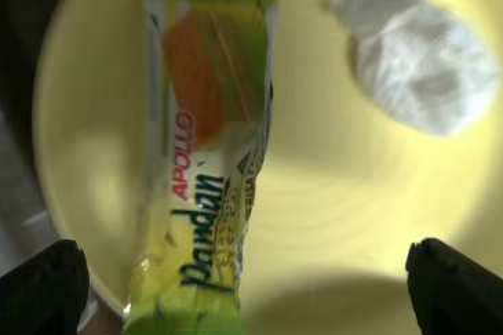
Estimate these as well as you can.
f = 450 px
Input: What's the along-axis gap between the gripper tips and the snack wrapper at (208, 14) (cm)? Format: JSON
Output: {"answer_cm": 9.7}
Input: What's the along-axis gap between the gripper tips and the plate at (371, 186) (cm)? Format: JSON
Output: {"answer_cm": 7.2}
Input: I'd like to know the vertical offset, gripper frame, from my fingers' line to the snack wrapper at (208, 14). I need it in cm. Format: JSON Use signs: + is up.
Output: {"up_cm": 2.8}
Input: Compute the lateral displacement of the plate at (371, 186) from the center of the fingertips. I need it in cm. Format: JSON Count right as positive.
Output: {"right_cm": 5.0}
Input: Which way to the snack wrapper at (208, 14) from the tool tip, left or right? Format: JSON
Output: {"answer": "left"}
